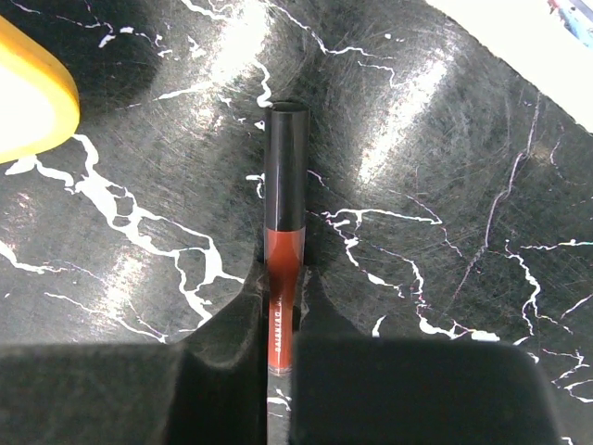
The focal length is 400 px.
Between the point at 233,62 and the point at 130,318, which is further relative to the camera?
the point at 130,318

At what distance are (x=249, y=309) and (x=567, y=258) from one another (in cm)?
12.3

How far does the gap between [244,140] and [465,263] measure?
9.2 cm

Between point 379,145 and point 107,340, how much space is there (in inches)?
5.35

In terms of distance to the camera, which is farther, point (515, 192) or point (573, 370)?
point (573, 370)

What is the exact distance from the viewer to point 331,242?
14.6 centimetres

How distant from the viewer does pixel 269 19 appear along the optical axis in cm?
11.5

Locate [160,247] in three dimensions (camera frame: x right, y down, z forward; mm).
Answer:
(-50, 9, 149)

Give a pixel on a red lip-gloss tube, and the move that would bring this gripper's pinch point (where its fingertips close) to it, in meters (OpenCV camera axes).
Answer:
(285, 176), offset (0.000, -0.033, -0.024)

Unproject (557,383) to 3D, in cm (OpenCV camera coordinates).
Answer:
(11.7, 7.2, 17.4)

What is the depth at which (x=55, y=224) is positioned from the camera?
0.480 feet

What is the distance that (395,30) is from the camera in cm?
11.5

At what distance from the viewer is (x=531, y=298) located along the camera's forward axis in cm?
15.5

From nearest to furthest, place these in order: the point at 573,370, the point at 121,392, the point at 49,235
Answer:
the point at 121,392, the point at 49,235, the point at 573,370

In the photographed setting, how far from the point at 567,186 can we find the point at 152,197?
0.14 meters

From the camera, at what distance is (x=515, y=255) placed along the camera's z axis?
14.6 cm

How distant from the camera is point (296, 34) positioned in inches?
4.60

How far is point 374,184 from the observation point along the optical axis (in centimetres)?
13.6
